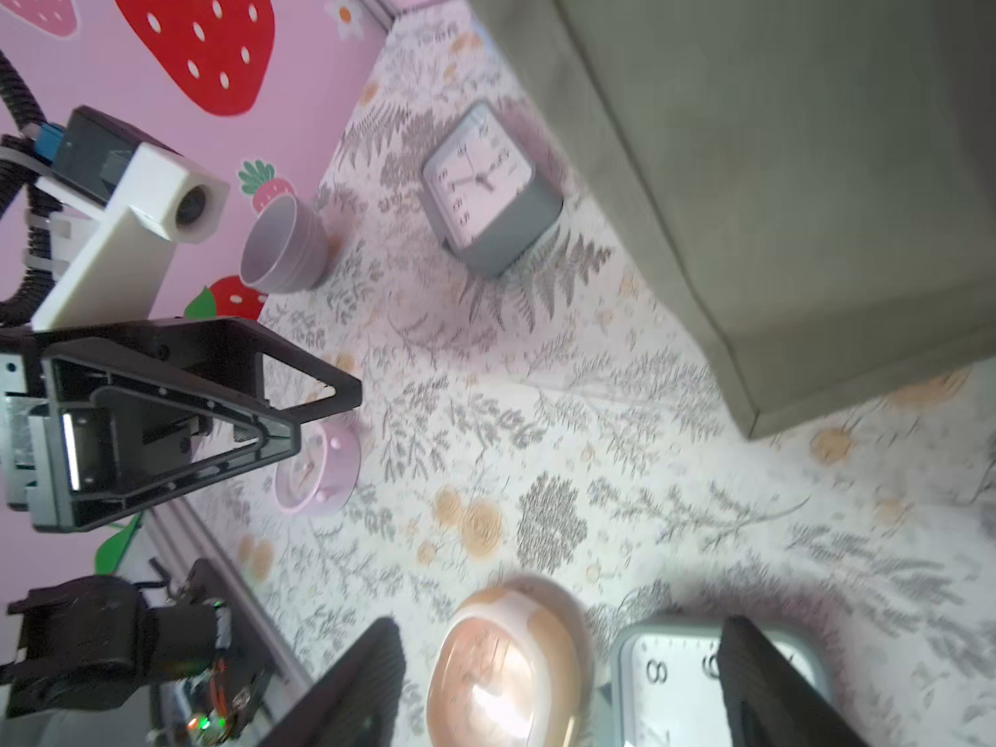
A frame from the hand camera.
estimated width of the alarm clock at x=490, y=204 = 10.3 cm
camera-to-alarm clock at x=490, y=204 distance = 39.8 cm
